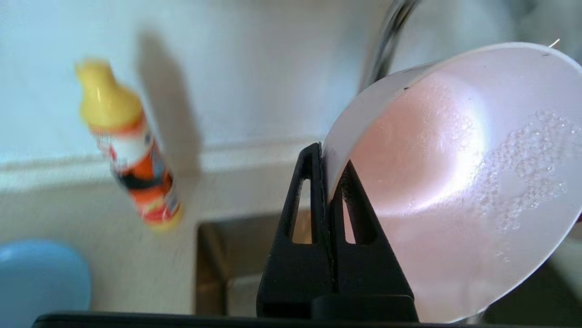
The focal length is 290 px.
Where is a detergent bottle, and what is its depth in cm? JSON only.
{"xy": [127, 150], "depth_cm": 32.4}
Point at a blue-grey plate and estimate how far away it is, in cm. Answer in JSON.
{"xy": [40, 278], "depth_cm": 37.6}
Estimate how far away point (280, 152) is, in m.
0.506
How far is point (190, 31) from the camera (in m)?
0.392
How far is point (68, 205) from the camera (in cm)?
44.3
